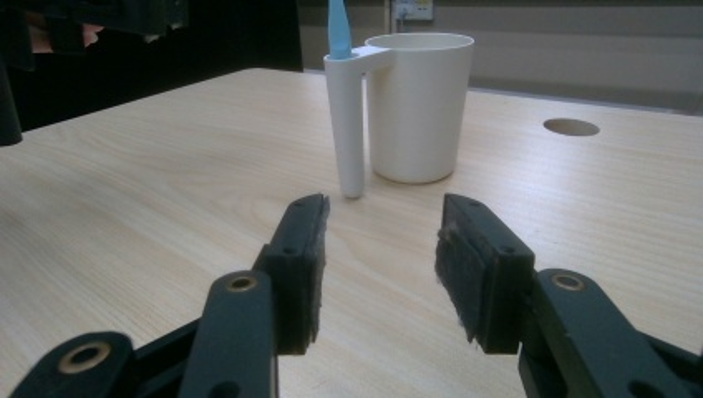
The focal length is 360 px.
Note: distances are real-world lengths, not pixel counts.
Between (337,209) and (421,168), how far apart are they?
0.233 feet

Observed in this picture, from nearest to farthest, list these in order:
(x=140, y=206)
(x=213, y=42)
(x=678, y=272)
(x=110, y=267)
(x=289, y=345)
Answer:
(x=289, y=345) → (x=678, y=272) → (x=110, y=267) → (x=140, y=206) → (x=213, y=42)

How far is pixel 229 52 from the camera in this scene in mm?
1010

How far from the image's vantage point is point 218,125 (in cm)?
41.4

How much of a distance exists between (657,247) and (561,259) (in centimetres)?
5.8

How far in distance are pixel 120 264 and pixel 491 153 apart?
0.29 m

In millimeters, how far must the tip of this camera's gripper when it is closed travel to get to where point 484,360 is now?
88

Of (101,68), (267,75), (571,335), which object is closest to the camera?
(571,335)

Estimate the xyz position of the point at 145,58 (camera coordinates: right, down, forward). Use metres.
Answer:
(-0.474, -0.322, 0.825)

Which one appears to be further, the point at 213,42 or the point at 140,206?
the point at 213,42

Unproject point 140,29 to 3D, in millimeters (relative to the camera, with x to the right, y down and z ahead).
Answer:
(-106, -85, 179)

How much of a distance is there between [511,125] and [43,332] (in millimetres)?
400

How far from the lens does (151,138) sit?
0.39 metres

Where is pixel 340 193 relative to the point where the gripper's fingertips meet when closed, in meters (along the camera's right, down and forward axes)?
(-0.017, -0.011, 0.162)

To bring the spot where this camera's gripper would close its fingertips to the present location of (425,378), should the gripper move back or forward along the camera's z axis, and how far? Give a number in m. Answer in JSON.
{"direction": "forward", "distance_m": 0.035}

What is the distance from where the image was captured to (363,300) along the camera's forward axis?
18.4 centimetres

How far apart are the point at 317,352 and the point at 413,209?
0.12 m

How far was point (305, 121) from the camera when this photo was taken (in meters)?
0.41

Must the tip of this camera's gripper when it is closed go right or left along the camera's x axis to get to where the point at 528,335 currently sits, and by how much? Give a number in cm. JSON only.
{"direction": "right", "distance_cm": 2.3}

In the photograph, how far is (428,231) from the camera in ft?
0.75

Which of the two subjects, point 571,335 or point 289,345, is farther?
point 289,345

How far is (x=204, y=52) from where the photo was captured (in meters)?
0.95

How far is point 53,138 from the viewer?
0.40 m

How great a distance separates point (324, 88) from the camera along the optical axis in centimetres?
51.9

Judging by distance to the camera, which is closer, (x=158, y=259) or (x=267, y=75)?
(x=158, y=259)

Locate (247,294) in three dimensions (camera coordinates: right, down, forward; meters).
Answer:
(-0.020, 0.019, 0.070)

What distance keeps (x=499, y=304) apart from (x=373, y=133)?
0.716ft
